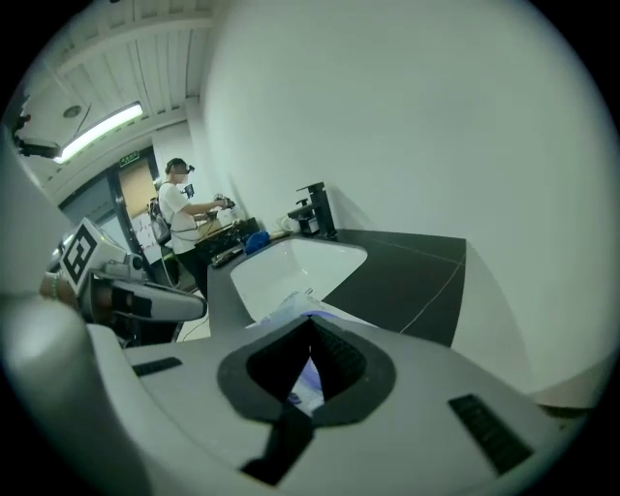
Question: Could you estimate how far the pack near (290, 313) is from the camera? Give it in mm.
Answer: It's roughly 193 millimeters from the lens.

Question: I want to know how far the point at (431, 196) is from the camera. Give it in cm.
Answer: Around 27 centimeters.

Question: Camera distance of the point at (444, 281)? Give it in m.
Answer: About 0.18 meters from the camera.

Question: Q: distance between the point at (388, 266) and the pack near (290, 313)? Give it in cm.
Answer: About 20 centimeters.

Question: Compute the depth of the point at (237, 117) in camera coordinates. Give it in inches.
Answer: Maybe 29 inches.

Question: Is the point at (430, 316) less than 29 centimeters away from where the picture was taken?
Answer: yes

